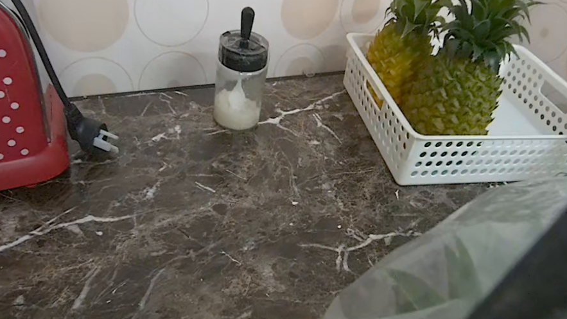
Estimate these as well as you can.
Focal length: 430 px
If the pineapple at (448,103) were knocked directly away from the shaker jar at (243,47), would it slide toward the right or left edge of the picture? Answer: right
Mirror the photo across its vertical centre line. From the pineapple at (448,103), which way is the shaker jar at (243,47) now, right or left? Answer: right
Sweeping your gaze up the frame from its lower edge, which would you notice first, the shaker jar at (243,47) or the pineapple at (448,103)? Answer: the pineapple
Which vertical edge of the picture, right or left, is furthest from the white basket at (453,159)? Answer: left
